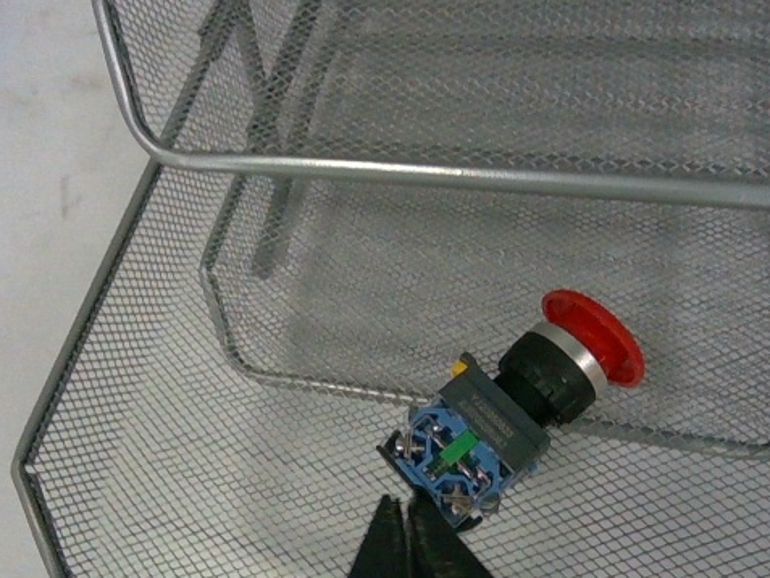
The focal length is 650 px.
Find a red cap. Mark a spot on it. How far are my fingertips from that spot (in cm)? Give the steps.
Where the fingertips would meet: pixel (374, 507), depth ≈ 10.0 cm
Red cap: pixel (569, 310), depth ≈ 19.2 cm
Forward = object depth - fingertip depth = 19.2 - 10.0 = 9.2 cm
Right of the fingertips ≈ 6.6 cm
Down from the fingertips ≈ -3.8 cm
Distance = sqrt(forward^2 + right^2 + down^2) = sqrt(9.2^2 + 6.6^2 + (-3.8)^2) = 11.9 cm
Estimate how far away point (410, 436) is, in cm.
18.9
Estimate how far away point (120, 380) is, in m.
0.226
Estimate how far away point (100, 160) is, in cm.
43.6
